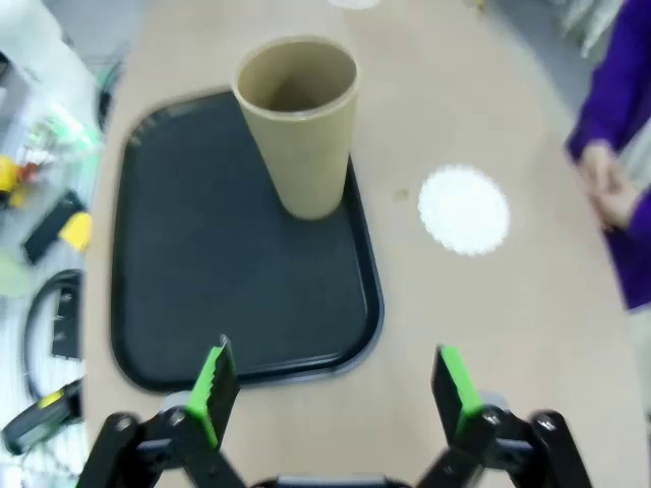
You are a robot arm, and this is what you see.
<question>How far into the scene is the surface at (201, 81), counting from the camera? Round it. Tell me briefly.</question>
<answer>Looks like 17 inches.</answer>
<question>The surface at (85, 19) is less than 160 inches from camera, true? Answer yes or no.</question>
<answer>Yes.</answer>
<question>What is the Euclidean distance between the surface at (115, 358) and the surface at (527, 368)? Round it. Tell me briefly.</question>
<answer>Around 15 inches, point to point.</answer>
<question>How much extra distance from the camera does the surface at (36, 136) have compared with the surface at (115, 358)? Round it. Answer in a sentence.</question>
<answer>It's 9 inches farther away.</answer>
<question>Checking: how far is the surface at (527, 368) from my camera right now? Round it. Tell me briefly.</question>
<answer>12 inches or so.</answer>
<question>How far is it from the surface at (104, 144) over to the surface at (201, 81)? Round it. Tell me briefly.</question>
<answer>~6 inches</answer>
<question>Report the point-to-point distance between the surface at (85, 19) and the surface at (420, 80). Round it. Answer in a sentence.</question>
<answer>They're about 115 inches apart.</answer>
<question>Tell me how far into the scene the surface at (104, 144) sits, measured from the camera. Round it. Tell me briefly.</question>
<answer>16 inches.</answer>
